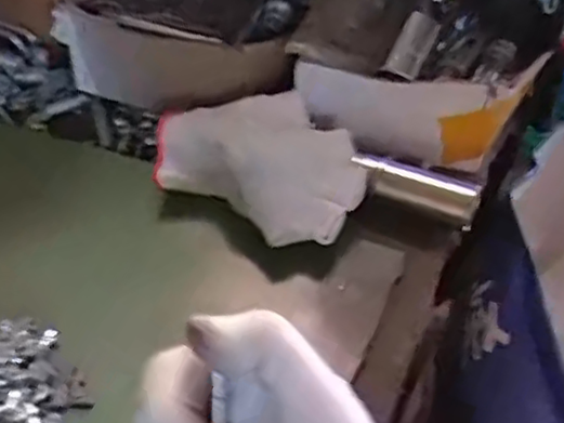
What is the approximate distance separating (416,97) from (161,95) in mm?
164

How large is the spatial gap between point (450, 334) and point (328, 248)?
0.786ft

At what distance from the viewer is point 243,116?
40.9 cm

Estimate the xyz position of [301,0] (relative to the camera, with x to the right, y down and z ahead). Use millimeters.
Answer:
(12, -134, 469)

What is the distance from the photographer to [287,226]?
15.26 inches

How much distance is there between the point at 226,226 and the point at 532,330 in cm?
26.3

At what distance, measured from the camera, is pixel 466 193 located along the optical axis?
0.412m

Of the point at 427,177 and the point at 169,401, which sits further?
the point at 427,177

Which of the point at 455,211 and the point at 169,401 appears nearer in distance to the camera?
the point at 169,401

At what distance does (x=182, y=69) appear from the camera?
1.494 ft

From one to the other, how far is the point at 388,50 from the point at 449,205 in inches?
3.92

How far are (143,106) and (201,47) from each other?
0.221 feet

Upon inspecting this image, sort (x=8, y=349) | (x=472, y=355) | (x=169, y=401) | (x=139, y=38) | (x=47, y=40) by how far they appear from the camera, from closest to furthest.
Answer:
(x=169, y=401)
(x=8, y=349)
(x=139, y=38)
(x=47, y=40)
(x=472, y=355)

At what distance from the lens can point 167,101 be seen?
47.6cm

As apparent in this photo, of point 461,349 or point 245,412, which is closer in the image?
point 245,412

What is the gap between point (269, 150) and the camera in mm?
398

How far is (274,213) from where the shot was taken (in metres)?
0.388

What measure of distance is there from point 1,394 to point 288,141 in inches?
7.84

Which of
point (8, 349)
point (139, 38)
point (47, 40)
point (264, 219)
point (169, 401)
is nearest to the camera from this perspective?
point (169, 401)

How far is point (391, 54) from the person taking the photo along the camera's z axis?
0.436m

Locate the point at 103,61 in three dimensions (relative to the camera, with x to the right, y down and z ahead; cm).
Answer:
(-11.6, -9.8, 46.8)

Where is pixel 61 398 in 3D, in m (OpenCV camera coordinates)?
(-0.105, 0.089, 0.333)

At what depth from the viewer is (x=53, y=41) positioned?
1.653 feet
